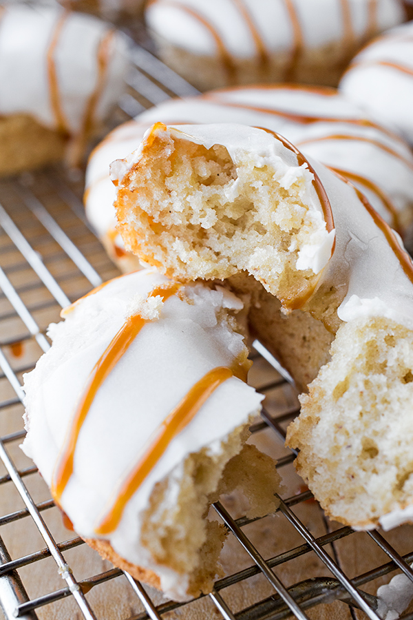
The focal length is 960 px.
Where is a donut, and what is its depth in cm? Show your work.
Position in the image: (149, 424)
Edge pixels: (135, 272), (168, 594)
Span in pixels = √((168 − 135)² + (594 − 272)²) = 324 px
Real span ≈ 5.6 cm
Distance = focal length × real span ÷ span in pixels = 960 × 5.6 ÷ 324 = 16.6 cm
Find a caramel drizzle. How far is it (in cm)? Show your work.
Position in the image: (96, 384)
Edge pixels: (51, 489), (162, 284)
Span in pixels = √((162 − 51)² + (489 − 284)²) = 233 px
Real span ≈ 4.1 cm
Distance = focal length × real span ÷ span in pixels = 960 × 4.1 ÷ 233 = 16.9 cm
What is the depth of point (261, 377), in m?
0.237
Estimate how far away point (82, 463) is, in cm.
16.1
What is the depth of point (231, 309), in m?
0.191
